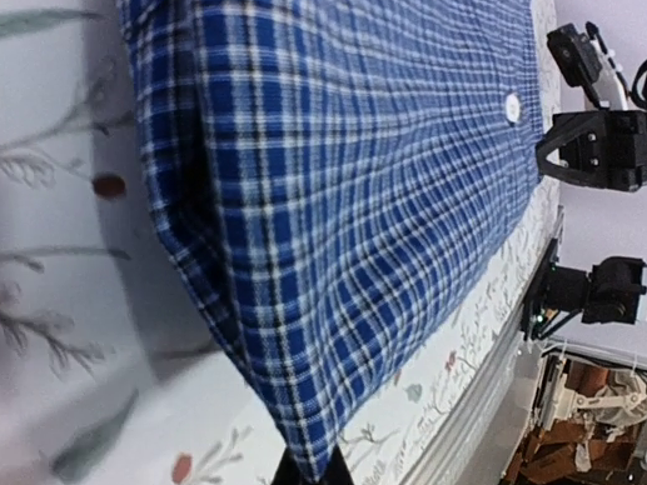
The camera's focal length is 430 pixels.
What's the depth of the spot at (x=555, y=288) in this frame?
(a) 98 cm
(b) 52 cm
b
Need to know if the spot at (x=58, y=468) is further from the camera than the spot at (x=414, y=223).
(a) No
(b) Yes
a
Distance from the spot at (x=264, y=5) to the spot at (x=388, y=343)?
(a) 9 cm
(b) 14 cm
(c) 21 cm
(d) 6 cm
a
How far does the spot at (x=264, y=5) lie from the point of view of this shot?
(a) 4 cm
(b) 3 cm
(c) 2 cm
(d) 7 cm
d
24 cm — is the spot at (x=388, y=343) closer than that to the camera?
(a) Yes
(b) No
a
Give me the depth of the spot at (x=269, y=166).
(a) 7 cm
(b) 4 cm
a
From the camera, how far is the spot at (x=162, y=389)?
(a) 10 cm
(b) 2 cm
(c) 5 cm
a
